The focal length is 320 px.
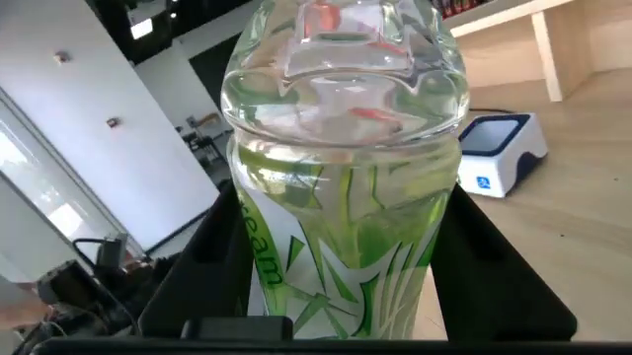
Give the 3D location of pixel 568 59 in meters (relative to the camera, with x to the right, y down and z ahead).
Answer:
(0.371, -0.176, 0.470)

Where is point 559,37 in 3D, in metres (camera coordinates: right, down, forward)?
(0.355, -0.206, 0.466)

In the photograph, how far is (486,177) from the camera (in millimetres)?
359

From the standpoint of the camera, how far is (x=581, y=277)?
0.244 m

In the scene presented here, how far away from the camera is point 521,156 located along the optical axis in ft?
1.193

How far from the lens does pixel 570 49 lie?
0.474 metres

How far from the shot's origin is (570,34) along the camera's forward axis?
18.73 inches

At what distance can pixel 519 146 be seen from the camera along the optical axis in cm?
36.3

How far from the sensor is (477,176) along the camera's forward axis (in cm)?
36.8

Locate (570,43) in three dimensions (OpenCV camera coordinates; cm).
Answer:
(37.8, -20.1, 47.5)

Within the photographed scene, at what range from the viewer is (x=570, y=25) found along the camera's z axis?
47.7 centimetres

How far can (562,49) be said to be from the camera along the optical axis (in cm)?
46.7
